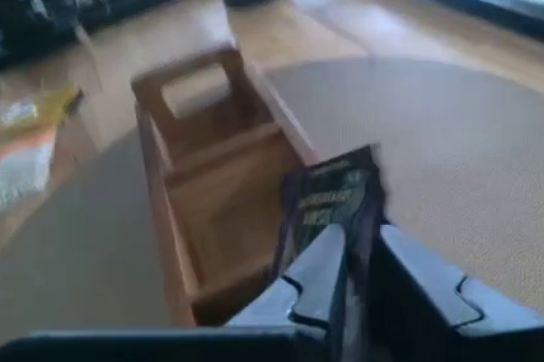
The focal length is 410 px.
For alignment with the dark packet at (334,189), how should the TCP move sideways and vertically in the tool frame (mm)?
8 millimetres left; 9 millimetres up

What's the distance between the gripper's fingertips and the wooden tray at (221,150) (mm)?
around 122 millimetres

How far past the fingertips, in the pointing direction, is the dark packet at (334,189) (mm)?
around 12 millimetres

